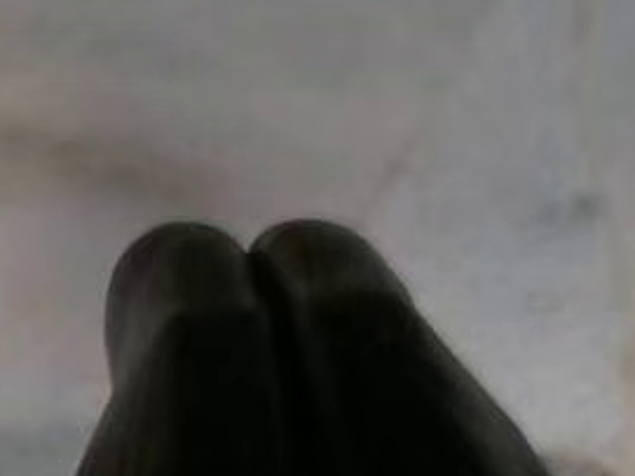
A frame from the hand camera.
Question: What's the distance from my viewpoint to pixel (x=12, y=308) (inches)? Format: JSON
Answer: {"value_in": 24.7}

Question: Taking depth into account, what's the distance between pixel (x=12, y=308) and pixel (x=579, y=350) (inches)? Format: JSON
Answer: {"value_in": 15.1}

Question: Estimate how far from the lens pixel (x=458, y=134) is. [inches] Format: JSON
Answer: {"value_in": 26.3}

Question: Pixel (x=19, y=430) to pixel (x=296, y=181), how far (inches)? Format: JSON
Answer: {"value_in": 10.0}

Question: Find the depth of pixel (x=579, y=350). [inches] Format: JSON
Answer: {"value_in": 26.4}

Question: pixel (x=626, y=306) further than 60 inches from cam
Format: JSON
Answer: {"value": false}

